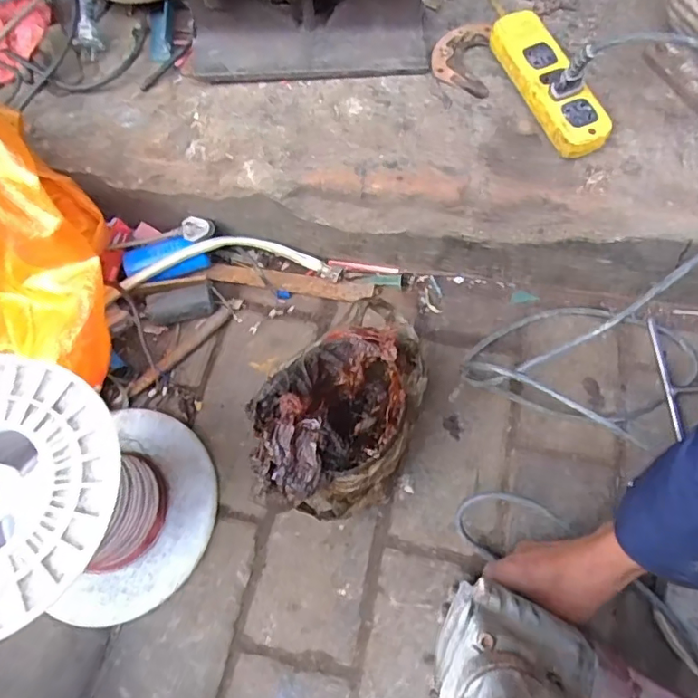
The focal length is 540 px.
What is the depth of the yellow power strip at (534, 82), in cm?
60.3
